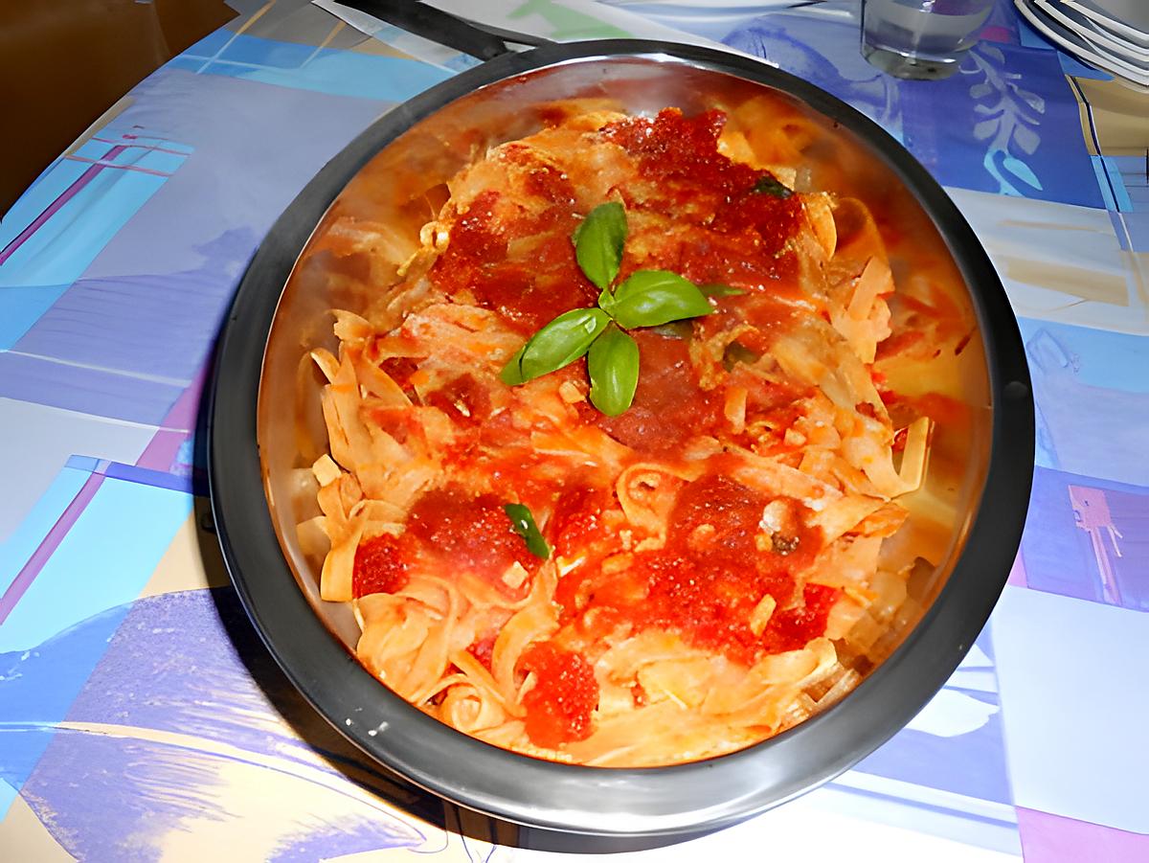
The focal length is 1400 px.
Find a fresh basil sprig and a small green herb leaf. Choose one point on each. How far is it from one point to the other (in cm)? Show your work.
Fresh basil sprig: at (610, 316), depth: about 52.5 cm
Small green herb leaf: at (555, 345), depth: about 51.7 cm
Difference across the image: about 2.3 cm
Depth difference = 52.5 - 51.7 = 0.8 cm
Distance = sqrt(difference across the image^2 + depth difference^2) = sqrt(2.3^2 + 0.8^2) = 2.4 cm
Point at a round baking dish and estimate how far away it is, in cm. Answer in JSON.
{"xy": [288, 431], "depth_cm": 51.4}
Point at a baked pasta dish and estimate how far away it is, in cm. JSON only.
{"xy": [619, 446], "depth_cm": 51.7}
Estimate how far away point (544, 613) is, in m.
0.49
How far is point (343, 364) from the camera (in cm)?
53.7
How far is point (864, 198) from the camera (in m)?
0.58
